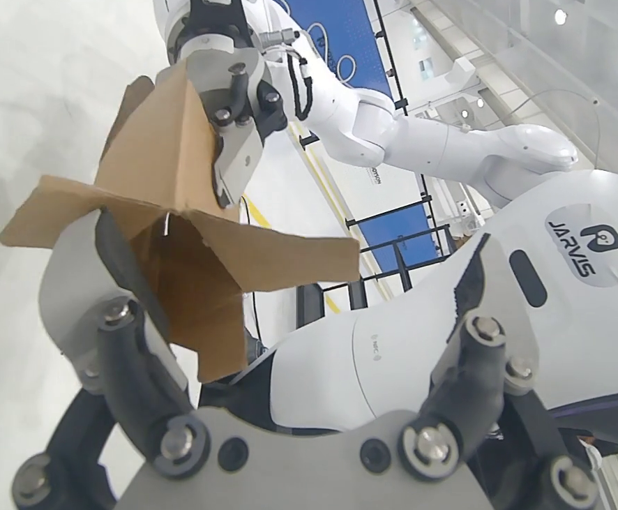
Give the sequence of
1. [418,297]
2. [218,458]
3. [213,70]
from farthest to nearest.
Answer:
[418,297]
[213,70]
[218,458]

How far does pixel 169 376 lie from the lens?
0.079m

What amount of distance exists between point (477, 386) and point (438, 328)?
0.400 m

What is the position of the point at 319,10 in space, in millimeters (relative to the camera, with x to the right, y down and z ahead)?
(88, -1966, 2472)

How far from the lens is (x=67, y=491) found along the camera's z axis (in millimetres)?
67

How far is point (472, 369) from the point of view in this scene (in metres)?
0.076

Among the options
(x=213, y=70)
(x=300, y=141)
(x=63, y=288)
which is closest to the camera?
(x=63, y=288)

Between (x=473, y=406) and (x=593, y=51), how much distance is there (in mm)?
5394

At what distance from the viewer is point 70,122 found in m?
0.326

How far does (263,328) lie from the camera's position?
185.0cm

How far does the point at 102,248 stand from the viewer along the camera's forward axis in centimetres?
9.2

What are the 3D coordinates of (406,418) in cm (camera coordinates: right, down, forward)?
(1.8, 3.1, 6.6)

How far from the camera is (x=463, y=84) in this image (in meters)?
5.220

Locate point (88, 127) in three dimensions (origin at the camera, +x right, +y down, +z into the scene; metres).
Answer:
(-0.245, -0.140, 0.350)

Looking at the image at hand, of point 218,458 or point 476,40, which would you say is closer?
point 218,458

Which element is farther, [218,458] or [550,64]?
[550,64]

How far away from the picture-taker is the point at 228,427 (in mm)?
64

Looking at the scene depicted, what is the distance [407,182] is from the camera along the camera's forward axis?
3894mm

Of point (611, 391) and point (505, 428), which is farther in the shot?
point (611, 391)

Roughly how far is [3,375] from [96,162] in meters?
0.223

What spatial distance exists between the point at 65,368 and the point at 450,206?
16.656 feet

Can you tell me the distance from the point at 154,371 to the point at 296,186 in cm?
304.8

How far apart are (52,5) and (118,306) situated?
451 mm
